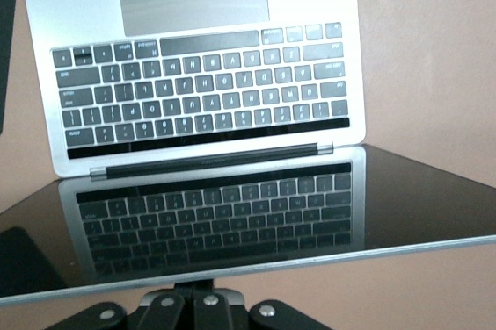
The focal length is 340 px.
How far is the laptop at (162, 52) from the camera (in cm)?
31.8
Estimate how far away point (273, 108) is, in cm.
32.7
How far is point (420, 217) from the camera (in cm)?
16.8
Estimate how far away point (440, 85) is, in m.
0.337
